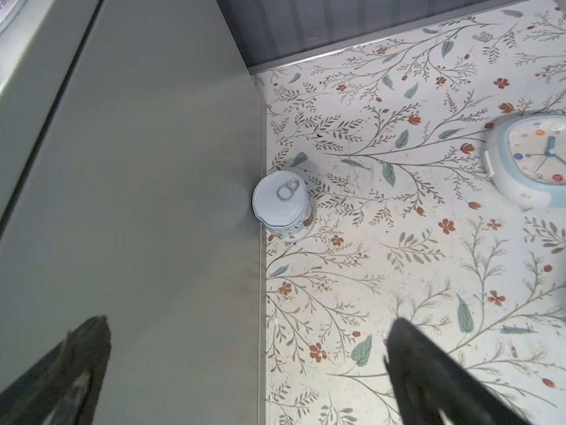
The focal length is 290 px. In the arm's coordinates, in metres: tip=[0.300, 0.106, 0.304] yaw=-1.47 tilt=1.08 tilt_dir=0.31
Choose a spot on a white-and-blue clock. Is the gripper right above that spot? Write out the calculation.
White-and-blue clock: pixel (551, 162)
Where the gripper would land: (339, 358)
Error right in the image ≈ 0.256 m
Error up in the image ≈ 0.165 m
Image right, in the arm's axes = (cos(yaw), sin(yaw)) = (cos(-1.47), sin(-1.47)) = (0.101, -0.995)
Image up, in the arm's axes = (-sin(yaw), cos(yaw)) = (0.995, 0.101)
Move = error right × image right + error up × image up = 0.256 × (0.101, -0.995) + 0.165 × (0.995, 0.101) = (0.190, -0.238) m
New position = tip + move = (0.300, 0.106) + (0.190, -0.238) = (0.490, -0.132) m
Distance to move = √(0.190² + (-0.238)²) = 0.305 m
Lined up (within 0.02 m)? 0.305 ≥ 0.02, so no
